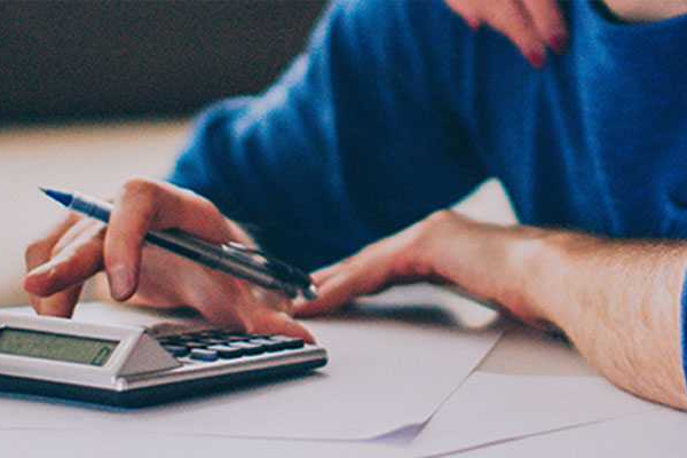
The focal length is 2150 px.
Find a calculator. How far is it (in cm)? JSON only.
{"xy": [127, 360], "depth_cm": 86.5}
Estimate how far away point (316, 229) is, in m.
1.299
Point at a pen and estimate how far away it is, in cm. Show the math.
Position in the image: (206, 251)
Endpoints: (40, 188), (315, 291)
Size in pixels = √((315 - 40)² + (291 - 188)²) = 294 px
True size ≈ 13.8 cm
Depth = focal length · true size / size in pixels = 2150 · 13.8 / 294 = 100.9 cm
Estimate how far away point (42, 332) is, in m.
0.895
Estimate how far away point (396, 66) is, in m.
1.281
